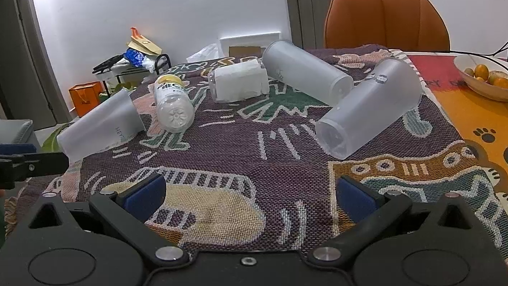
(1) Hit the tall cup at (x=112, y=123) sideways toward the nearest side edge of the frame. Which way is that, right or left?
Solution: Left.
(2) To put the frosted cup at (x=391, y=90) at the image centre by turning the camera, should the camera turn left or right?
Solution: Right.
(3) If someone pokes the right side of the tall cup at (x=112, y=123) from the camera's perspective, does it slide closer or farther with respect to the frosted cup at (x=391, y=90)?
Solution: Farther.
